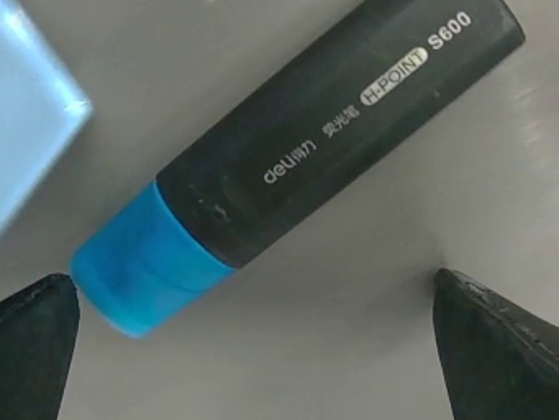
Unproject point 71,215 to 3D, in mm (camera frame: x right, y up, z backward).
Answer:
(-50, -1, -152)

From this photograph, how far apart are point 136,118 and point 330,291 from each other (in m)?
0.06

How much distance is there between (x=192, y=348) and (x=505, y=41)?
0.10 m

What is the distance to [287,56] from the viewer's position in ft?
0.43

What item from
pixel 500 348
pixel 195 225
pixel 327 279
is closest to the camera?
pixel 500 348

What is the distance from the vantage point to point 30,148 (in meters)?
0.13

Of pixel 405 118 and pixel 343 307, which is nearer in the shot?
pixel 405 118

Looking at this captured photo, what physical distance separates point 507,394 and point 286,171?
5.6 centimetres

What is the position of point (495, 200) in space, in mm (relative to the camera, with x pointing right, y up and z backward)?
(47, 2, -141)

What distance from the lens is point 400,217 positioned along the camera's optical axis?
0.474 ft

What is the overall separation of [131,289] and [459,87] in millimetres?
80

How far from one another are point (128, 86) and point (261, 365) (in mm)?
79

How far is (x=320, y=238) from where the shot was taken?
14.9 cm

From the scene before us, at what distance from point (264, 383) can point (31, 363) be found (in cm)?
7.0

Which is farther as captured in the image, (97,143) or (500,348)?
(97,143)

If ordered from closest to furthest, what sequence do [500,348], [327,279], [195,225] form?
[500,348], [195,225], [327,279]

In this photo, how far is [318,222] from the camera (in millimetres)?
147

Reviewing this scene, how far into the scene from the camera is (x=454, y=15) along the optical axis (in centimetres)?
11.5

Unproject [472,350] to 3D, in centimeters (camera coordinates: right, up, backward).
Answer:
(3.7, -2.7, -12.5)

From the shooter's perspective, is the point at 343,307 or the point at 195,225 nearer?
the point at 195,225

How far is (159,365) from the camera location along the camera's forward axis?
171mm

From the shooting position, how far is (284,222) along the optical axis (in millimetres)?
132

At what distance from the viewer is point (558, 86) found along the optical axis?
12.8 centimetres
